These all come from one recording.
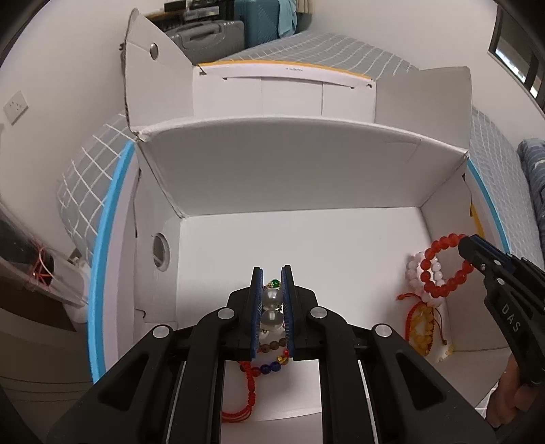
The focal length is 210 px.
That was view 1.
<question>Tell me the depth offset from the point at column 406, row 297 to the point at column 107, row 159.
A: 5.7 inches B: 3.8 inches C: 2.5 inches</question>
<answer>C</answer>
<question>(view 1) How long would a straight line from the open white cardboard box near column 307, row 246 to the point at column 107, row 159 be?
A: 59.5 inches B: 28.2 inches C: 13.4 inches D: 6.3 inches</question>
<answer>C</answer>
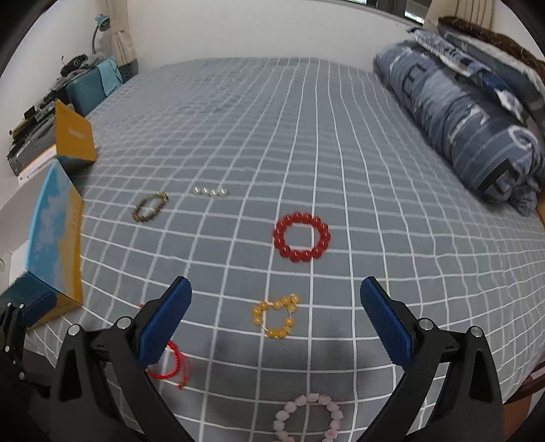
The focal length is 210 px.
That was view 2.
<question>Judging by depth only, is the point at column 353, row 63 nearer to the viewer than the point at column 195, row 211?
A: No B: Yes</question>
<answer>A</answer>
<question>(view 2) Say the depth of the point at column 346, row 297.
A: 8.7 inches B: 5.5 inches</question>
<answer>A</answer>
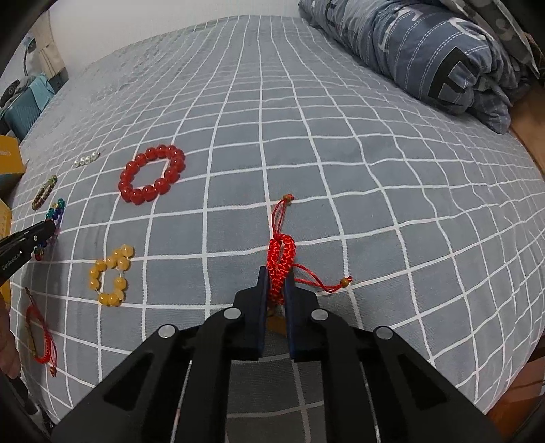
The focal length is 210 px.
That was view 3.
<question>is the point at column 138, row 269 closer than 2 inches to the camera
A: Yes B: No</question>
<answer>B</answer>
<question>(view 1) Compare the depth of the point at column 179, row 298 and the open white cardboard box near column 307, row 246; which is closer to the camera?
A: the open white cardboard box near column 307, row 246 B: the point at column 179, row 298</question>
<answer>B</answer>
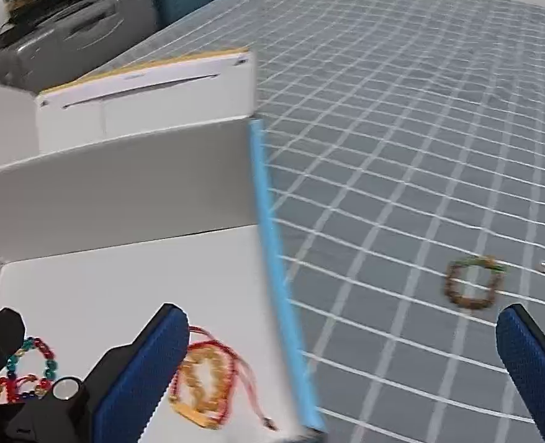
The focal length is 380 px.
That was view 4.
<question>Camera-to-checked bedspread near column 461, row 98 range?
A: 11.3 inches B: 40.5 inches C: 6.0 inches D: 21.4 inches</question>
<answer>D</answer>
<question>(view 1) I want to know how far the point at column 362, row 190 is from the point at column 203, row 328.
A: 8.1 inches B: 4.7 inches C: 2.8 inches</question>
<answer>A</answer>
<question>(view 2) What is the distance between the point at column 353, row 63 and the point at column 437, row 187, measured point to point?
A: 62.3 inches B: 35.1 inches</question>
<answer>B</answer>
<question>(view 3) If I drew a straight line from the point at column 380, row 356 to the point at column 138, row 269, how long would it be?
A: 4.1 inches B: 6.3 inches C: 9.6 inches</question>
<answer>B</answer>
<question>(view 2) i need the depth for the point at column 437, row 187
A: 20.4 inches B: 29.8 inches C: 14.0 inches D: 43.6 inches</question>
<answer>C</answer>
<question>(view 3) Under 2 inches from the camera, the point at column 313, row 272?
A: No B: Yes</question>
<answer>A</answer>
